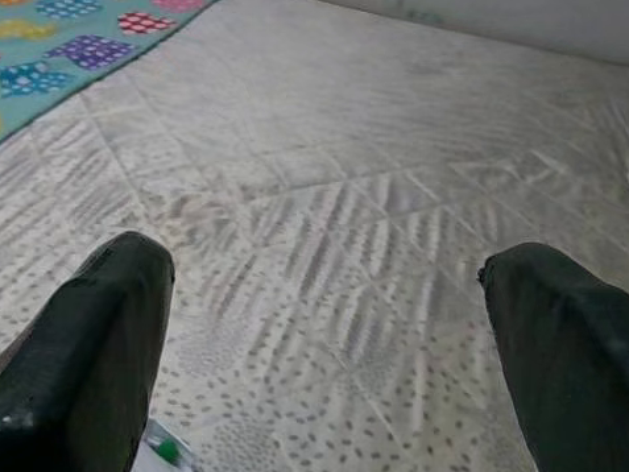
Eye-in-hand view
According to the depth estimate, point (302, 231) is 27.3 inches from the camera.
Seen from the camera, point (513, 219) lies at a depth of 31.0 inches.
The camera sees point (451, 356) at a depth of 22.6 inches.
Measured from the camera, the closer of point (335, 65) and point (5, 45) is point (5, 45).
